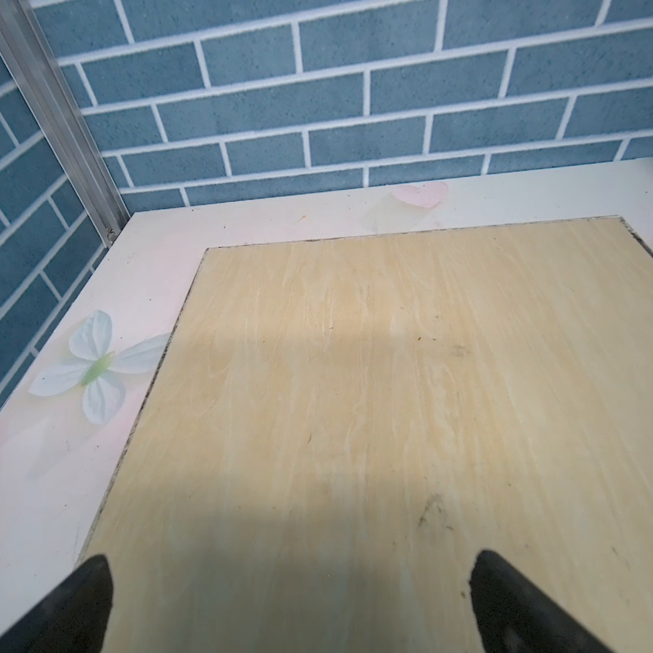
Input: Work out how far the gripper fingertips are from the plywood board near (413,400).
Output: 118 millimeters
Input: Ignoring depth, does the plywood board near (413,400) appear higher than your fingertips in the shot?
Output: yes
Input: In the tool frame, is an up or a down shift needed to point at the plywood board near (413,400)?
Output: down
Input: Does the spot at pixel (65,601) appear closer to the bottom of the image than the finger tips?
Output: yes
